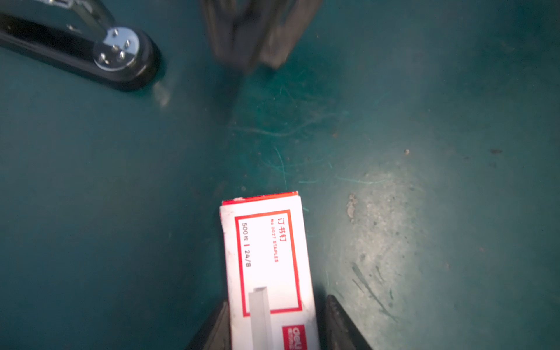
**Question:** what in-plane offset gets the end effector aligned with the red label at 295,338 in the wrist cam view
**Answer:** right by 0.3 in; down by 0.1 in

**Question:** What's the camera's distance to the red label at 295,338?
**Answer:** ~3.3 in

